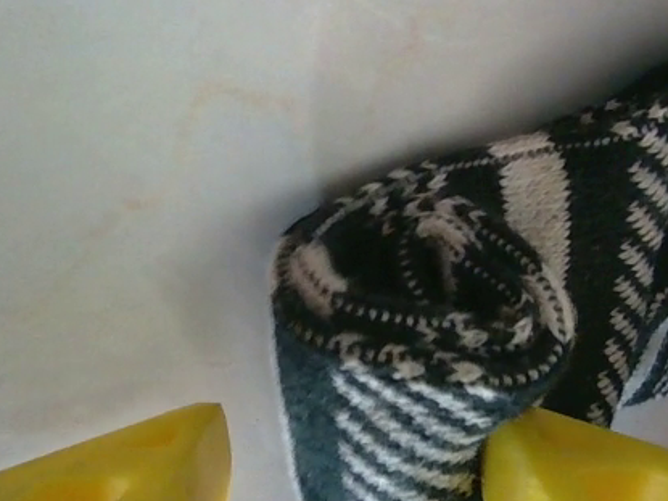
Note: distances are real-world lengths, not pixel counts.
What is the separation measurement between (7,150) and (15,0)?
1.6cm

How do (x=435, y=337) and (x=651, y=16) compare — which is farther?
(x=651, y=16)

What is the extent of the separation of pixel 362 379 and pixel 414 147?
37mm

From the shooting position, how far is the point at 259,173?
8.6cm

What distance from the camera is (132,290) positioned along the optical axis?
0.088 metres

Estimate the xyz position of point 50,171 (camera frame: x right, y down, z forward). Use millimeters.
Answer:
(-32, -9, 72)

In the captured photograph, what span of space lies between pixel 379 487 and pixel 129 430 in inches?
1.36

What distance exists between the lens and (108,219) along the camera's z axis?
7.9 centimetres

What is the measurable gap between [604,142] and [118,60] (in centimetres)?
6.8

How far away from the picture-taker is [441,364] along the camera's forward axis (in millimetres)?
75

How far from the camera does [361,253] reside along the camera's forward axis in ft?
0.281

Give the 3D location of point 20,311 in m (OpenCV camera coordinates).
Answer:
(-0.040, 0.008, 0.082)

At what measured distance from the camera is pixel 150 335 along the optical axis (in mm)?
94

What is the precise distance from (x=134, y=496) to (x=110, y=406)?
34mm

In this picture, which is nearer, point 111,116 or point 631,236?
point 111,116

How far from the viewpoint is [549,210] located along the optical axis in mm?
96

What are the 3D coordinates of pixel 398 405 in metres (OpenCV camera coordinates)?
(0.008, 0.019, 0.078)

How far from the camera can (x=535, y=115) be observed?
10.3cm

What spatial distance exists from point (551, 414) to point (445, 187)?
34 mm

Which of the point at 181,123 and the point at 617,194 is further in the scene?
the point at 617,194

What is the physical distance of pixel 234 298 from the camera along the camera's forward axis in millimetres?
97
